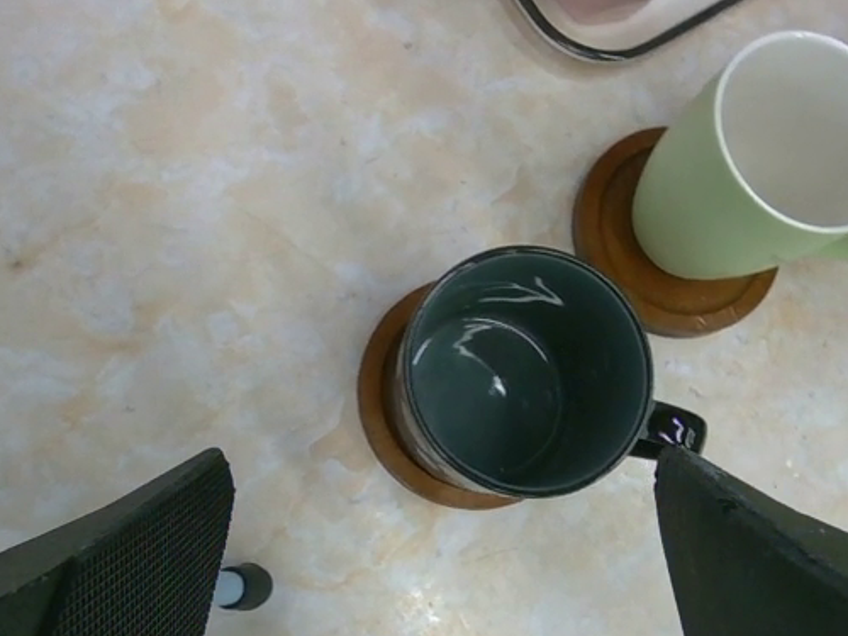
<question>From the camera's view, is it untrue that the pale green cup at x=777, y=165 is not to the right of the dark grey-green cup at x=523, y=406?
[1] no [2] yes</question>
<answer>[2] yes</answer>
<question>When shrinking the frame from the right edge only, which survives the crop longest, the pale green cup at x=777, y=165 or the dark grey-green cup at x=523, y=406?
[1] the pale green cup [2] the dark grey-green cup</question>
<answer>[2] the dark grey-green cup</answer>
